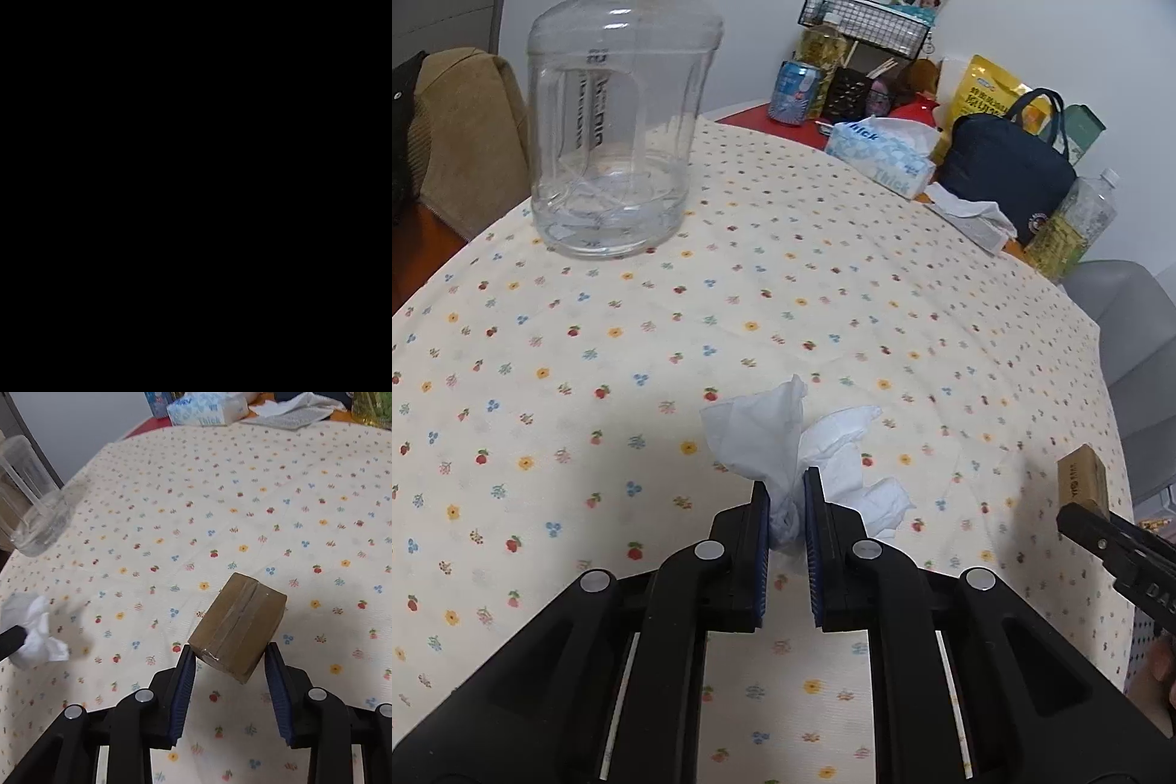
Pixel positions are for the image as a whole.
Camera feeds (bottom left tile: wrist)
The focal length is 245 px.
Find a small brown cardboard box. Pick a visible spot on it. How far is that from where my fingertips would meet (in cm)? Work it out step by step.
Where the fingertips would meet: pixel (230, 654), depth ≈ 12.9 cm
Small brown cardboard box: pixel (238, 625), depth ≈ 11.4 cm
Forward = object depth − fingertip depth = 11.4 − 12.9 = -1.5 cm
Right of the fingertips ≈ 0.4 cm
Down from the fingertips ≈ -1.9 cm
Total distance = √(forward² + right² + down²) = √((-1.5)² + 0.4² + (-1.9)²) = 2.5 cm
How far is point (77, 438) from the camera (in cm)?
98.3
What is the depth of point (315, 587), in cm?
17.8
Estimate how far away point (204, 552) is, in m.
0.217
